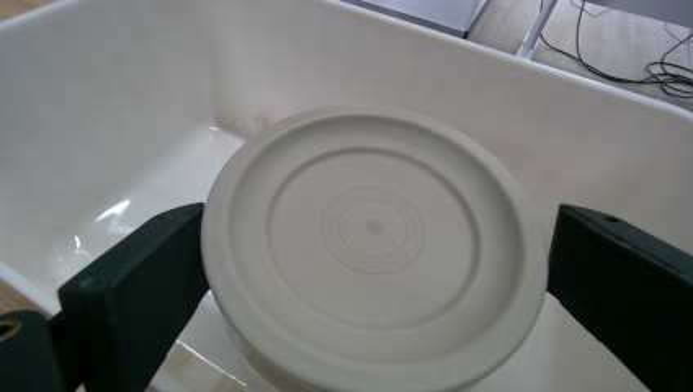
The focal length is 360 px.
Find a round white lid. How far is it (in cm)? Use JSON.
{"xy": [373, 249], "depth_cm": 8.3}
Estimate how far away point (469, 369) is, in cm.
6.2
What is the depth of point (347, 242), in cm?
8.3
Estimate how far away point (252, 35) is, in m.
0.181
